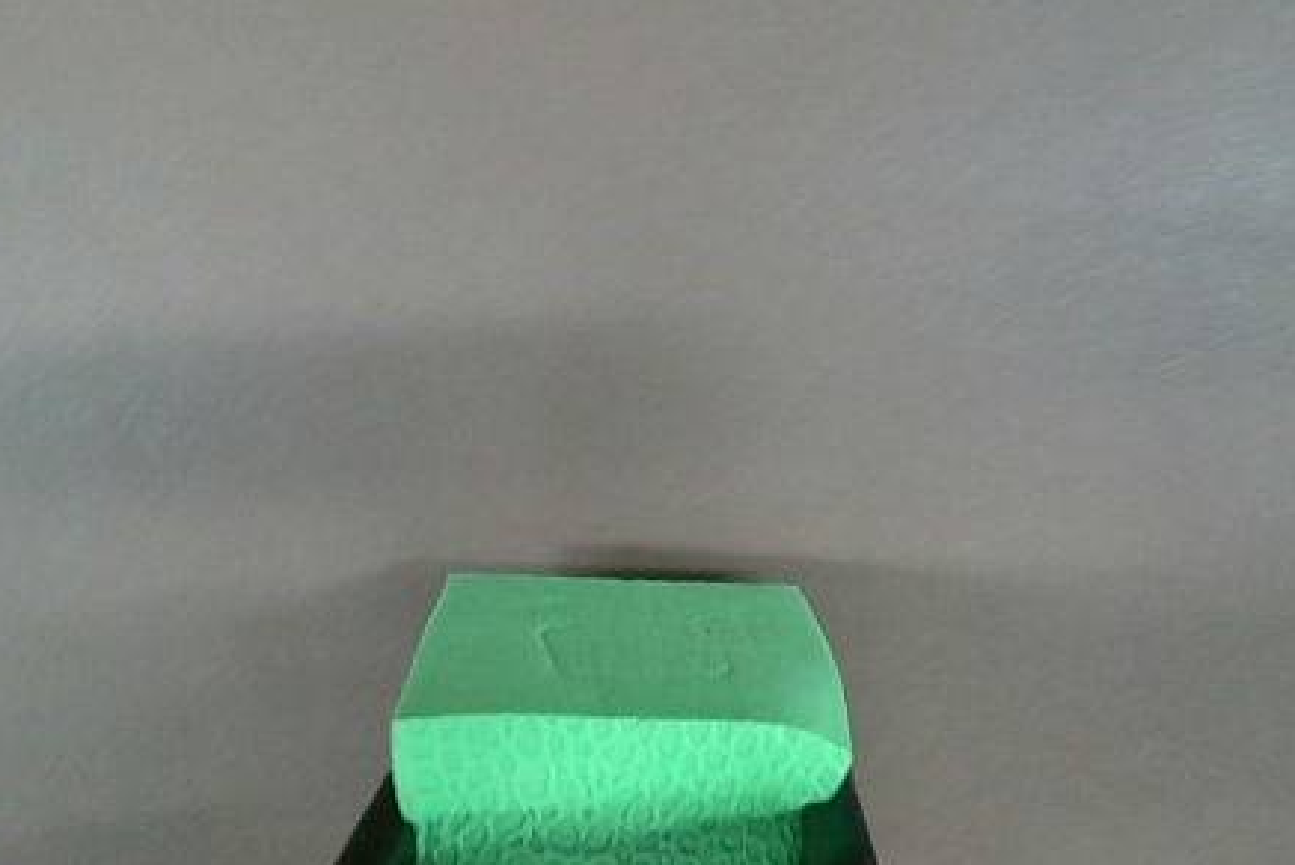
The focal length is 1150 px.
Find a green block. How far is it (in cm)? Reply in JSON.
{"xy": [616, 747], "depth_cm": 13.7}
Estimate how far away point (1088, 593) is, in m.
0.219
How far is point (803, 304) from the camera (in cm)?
21.7
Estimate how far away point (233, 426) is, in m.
0.225
